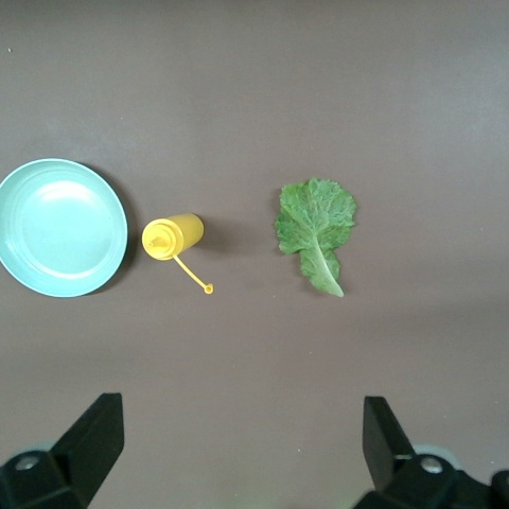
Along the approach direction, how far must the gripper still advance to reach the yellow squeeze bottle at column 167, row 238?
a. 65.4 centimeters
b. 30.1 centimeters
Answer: b.
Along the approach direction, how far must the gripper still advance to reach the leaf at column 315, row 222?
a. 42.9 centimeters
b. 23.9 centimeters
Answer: a.
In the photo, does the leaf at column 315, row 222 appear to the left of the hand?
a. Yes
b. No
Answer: b.
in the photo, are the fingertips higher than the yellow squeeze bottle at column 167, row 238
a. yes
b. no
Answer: b.
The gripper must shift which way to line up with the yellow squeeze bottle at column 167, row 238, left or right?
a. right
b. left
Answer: b.
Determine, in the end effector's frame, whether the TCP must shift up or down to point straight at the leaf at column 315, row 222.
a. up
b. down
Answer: a.
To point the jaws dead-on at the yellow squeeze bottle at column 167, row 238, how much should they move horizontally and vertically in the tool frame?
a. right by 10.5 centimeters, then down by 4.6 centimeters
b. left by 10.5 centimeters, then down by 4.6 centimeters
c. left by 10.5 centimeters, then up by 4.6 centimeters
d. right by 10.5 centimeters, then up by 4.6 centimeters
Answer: c.
